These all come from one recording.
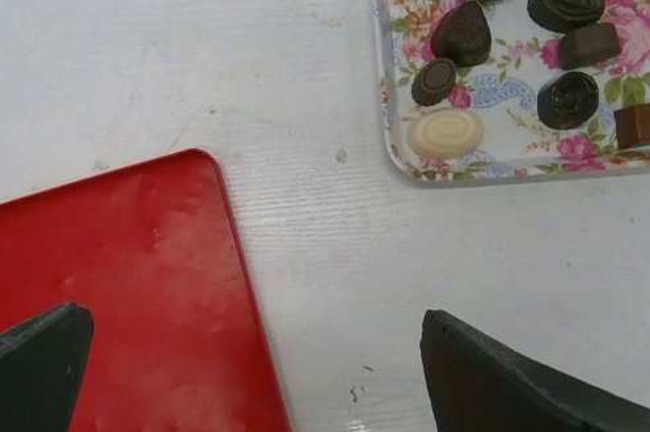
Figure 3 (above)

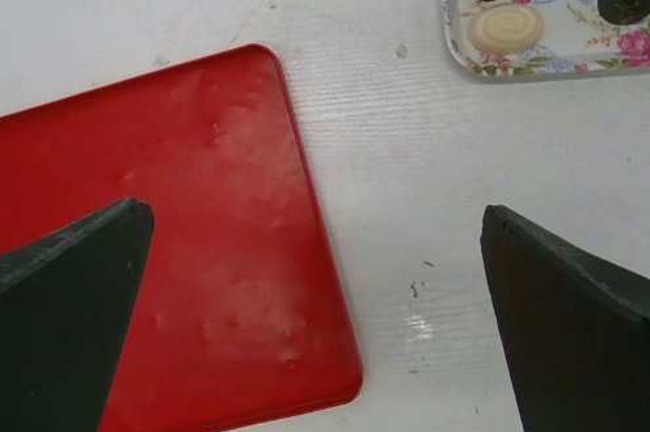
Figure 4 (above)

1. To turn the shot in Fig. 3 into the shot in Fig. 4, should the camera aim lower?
yes
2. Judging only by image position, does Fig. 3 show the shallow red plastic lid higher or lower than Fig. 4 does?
lower
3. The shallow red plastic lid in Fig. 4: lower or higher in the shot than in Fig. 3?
higher
